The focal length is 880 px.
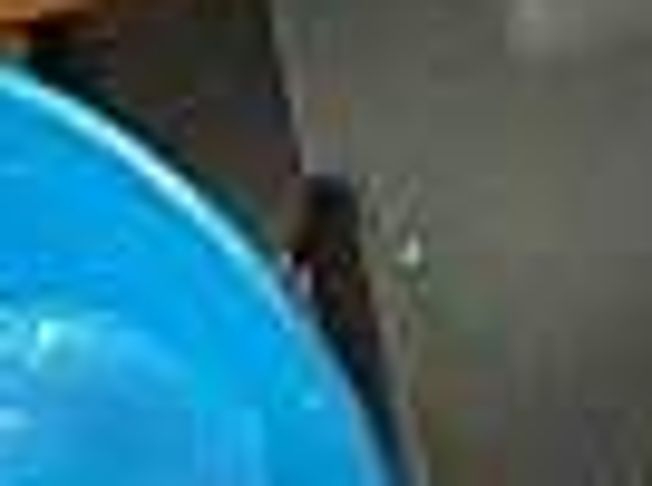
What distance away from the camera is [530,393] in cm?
45.2

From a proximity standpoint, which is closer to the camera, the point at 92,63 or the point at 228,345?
the point at 228,345

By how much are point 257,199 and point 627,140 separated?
21.3 centimetres

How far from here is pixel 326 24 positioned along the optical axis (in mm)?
506

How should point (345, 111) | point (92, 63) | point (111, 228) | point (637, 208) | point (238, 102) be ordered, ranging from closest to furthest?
point (111, 228)
point (637, 208)
point (345, 111)
point (238, 102)
point (92, 63)

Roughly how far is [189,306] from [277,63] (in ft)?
1.384

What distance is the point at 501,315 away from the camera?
45.9 centimetres

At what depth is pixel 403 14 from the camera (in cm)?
48.8

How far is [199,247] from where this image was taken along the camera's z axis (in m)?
0.127

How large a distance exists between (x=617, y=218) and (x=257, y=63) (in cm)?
24.0

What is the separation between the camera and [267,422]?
0.152 meters

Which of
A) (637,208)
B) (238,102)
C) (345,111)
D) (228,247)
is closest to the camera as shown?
(228,247)

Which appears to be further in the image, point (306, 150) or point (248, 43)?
point (248, 43)

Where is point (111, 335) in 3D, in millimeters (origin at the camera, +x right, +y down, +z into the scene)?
(-42, 18, 170)

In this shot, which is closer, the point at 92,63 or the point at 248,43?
the point at 248,43

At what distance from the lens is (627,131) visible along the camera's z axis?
44.3 centimetres

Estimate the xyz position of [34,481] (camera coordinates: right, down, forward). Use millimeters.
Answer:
(-59, 48, 173)

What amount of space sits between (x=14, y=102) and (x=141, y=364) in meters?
0.063

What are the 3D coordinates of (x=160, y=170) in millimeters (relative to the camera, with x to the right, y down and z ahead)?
(-22, -10, 115)

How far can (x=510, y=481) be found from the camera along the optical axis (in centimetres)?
45.5

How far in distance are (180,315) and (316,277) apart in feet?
1.133

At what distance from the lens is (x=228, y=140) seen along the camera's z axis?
1.831 feet
